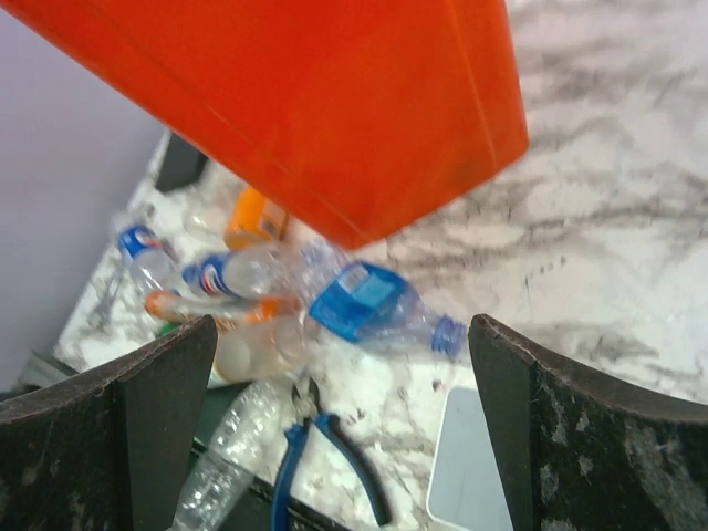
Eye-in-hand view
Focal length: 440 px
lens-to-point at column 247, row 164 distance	33.7cm
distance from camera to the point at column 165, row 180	70.6cm
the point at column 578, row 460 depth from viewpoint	7.5cm
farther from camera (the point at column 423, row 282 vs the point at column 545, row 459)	the point at column 423, row 282
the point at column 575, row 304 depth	35.6cm
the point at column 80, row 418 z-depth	7.7cm
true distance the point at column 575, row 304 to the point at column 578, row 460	31.5cm
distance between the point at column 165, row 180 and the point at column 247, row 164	43.9cm
